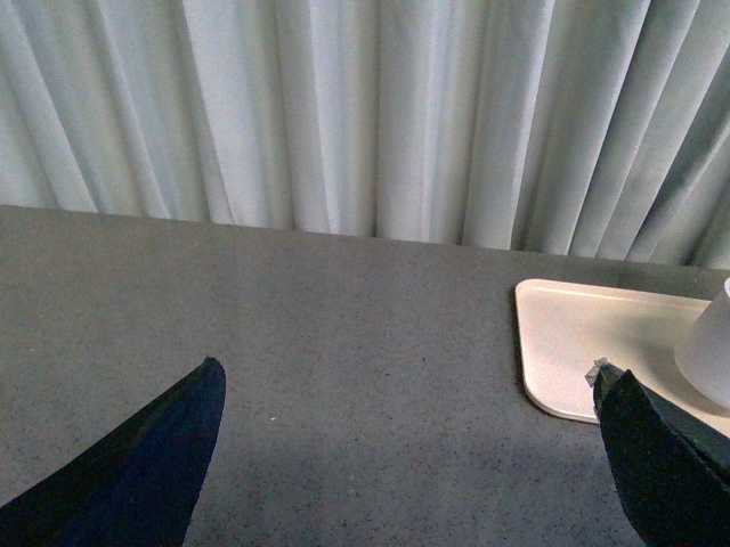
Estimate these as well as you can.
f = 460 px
To be in line with the mug near (703, 352), the fingertips should slide 27.8 cm right.
Looking down the gripper's axis, the fingertips are behind the mug near (703, 352) by 22.2 cm.
